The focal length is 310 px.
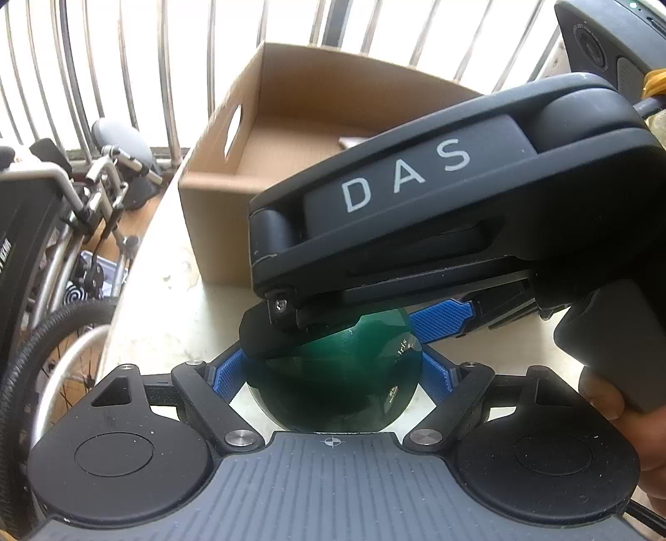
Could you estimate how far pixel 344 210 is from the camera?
0.063 m

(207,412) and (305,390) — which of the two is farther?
(305,390)

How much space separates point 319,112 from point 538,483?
0.454 m

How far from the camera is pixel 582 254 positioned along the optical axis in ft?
0.211

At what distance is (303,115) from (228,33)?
1.392ft

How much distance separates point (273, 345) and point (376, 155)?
0.069 m

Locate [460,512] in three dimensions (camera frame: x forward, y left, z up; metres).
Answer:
(0.039, -0.021, -0.040)

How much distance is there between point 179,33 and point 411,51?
0.578 m

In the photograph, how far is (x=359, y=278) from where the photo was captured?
6.8 centimetres

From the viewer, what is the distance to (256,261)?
6.8cm

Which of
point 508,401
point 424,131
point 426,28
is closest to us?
point 424,131

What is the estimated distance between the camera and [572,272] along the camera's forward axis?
0.067m

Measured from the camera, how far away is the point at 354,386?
10.5 centimetres

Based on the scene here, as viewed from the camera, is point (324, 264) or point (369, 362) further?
point (369, 362)

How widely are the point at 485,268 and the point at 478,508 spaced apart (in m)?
0.057

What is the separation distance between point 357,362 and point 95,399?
88 millimetres

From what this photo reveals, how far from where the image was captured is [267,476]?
49mm

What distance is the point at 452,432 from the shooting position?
0.063 m

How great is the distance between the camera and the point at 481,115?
51 millimetres

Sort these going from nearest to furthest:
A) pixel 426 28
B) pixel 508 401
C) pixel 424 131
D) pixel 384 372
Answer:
pixel 424 131
pixel 508 401
pixel 384 372
pixel 426 28

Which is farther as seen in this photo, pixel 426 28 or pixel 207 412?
pixel 426 28

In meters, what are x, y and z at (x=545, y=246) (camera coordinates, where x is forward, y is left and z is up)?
(0.062, -0.049, 0.007)

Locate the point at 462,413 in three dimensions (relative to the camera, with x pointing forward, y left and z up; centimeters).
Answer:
(7.0, -3.2, -3.5)
